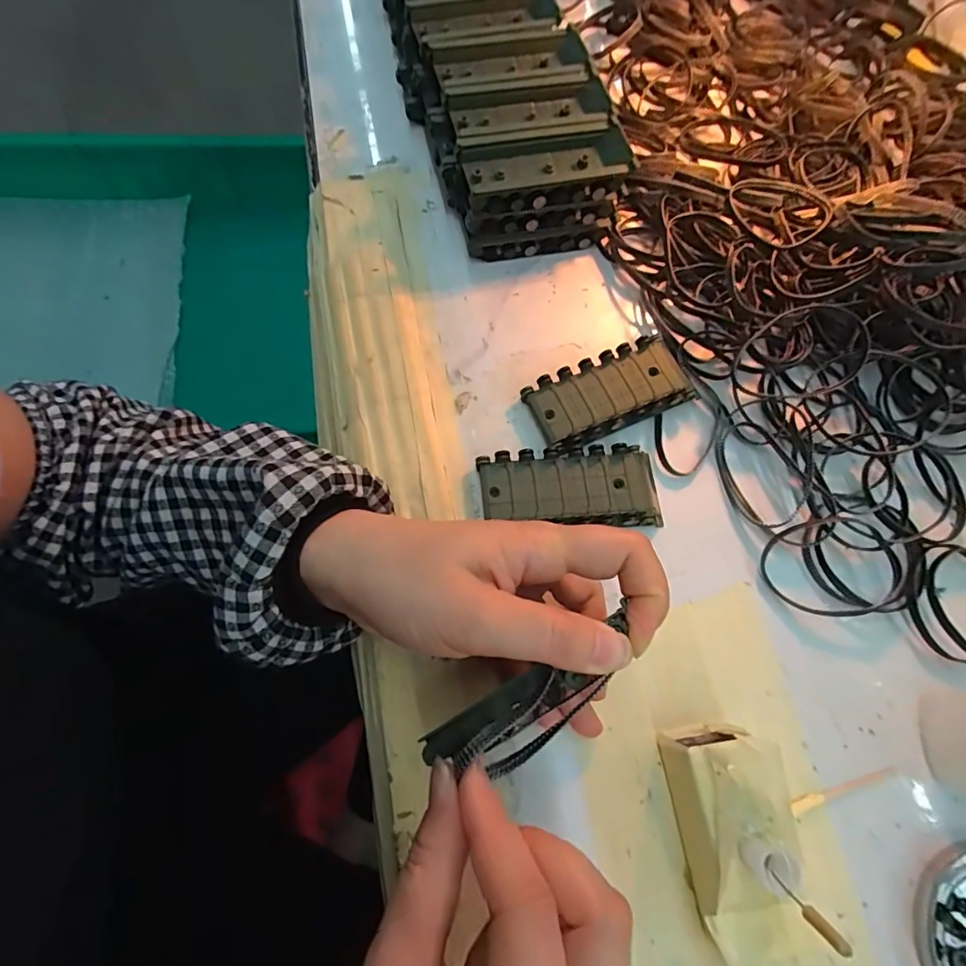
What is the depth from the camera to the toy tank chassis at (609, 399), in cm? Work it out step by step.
Edges: (536, 422), (678, 362)
Physical size parallel to the image plane ≈ 8.8 cm
Apparent size = √((678 − 536)² + (422 − 362)²) = 154 px
Focal length ≈ 490 px
Distance = focal length × physical size / apparent size = 490 × 8.8 / 154 = 28.0 cm
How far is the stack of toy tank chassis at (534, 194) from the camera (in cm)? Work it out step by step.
Edges: (462, 213), (629, 172)
Physical size parallel to the image plane ≈ 10.8 cm
Apparent size = √((629 − 462)² + (213 − 172)²) = 172 px
Distance = focal length × physical size / apparent size = 490 × 10.8 / 172 = 30.8 cm
